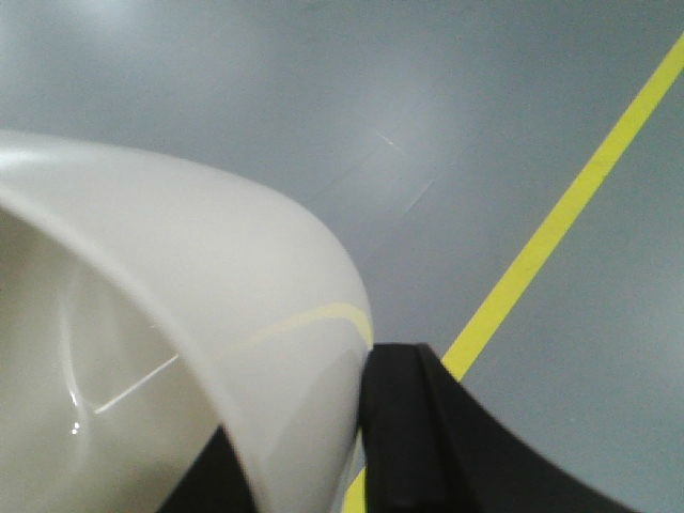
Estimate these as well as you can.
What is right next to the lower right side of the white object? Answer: A black gripper part
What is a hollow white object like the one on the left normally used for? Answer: It is normally used for holding things inside it.
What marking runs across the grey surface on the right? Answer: A straight yellow stripe
Would the spot at pixel 161,322 be more than 14 centimetres from the camera in this shot? True or false? Answer: False.
